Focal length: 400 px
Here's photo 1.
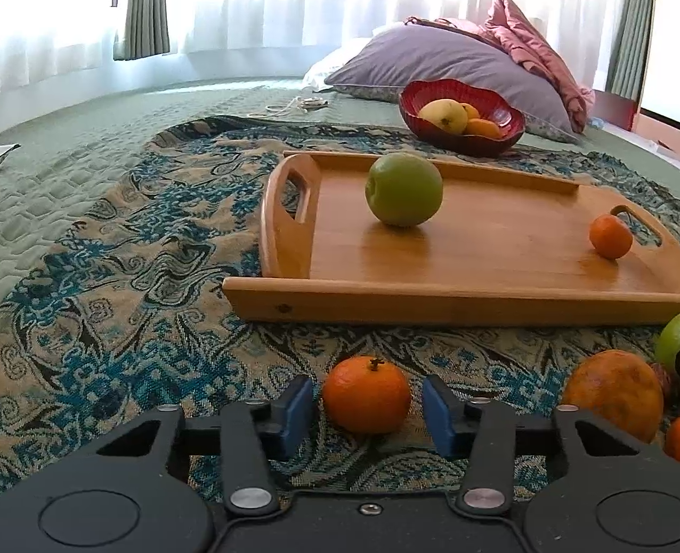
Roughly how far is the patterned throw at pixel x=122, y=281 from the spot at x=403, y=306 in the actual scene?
184 millimeters.

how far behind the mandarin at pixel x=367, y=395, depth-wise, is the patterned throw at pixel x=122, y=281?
94 millimeters.

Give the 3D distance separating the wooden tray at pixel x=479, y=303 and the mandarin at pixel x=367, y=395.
92 millimeters.

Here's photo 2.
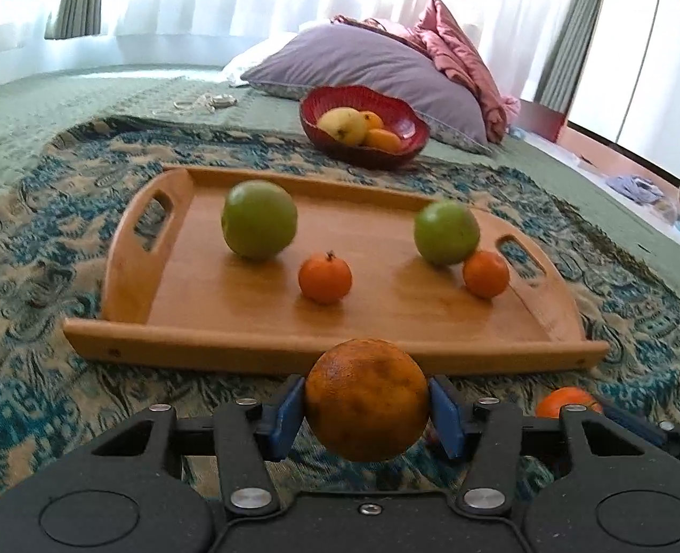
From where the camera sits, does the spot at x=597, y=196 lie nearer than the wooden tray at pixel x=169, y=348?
Nope.

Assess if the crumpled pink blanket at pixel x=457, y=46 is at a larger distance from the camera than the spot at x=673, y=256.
Yep.

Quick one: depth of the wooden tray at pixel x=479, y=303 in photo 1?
204 millimeters.

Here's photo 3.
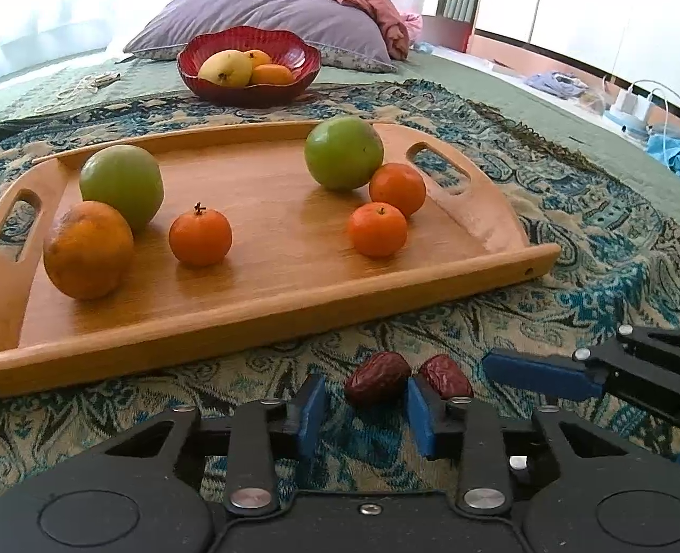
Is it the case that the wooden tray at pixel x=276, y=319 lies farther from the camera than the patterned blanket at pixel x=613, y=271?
Nope.

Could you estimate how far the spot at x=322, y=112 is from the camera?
481 millimeters.

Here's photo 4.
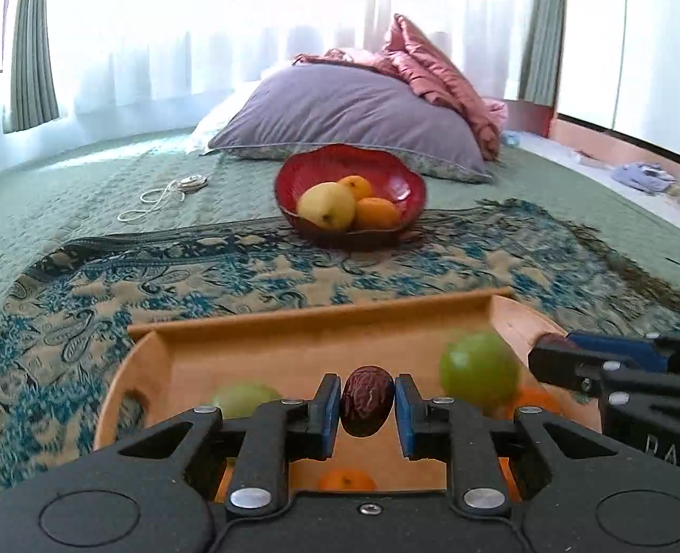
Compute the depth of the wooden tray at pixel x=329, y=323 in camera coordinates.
351 millimeters.

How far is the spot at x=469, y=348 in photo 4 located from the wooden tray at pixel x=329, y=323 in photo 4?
136 millimeters.

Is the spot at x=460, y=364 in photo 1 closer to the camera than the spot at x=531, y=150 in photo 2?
Yep.

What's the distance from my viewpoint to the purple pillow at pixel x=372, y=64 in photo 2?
935 millimeters.

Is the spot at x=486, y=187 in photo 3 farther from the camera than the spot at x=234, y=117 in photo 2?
Nope.

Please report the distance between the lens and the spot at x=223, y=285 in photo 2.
267 millimeters.

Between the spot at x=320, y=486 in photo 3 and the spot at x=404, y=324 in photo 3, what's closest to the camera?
The spot at x=320, y=486 in photo 3.

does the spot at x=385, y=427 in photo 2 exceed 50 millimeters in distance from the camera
Yep.

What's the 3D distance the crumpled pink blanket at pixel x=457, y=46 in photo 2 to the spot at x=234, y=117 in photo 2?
780 millimeters.

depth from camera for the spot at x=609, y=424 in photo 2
76 millimeters.

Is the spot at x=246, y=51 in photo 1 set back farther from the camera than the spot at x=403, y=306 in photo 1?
Yep.

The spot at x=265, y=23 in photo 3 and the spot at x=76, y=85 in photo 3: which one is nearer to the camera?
The spot at x=76, y=85 in photo 3.

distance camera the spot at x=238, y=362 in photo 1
184 millimeters.

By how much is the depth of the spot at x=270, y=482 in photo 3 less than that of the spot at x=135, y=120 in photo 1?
710 millimeters.

